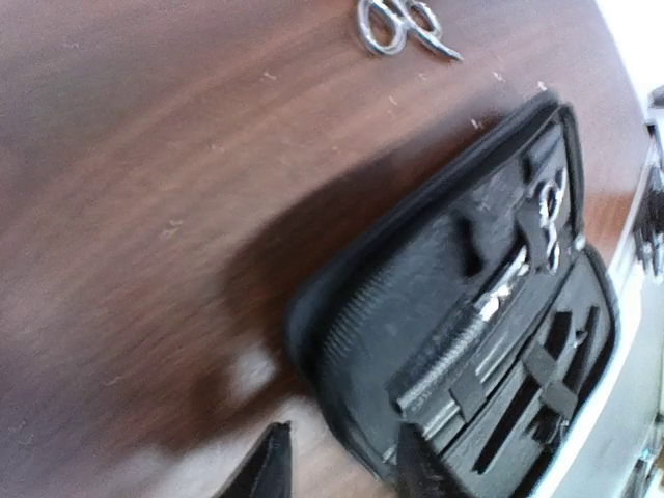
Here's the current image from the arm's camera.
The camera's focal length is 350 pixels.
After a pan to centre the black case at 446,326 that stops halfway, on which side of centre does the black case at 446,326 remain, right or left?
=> Right.
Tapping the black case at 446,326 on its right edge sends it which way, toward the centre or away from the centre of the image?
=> Toward the centre.
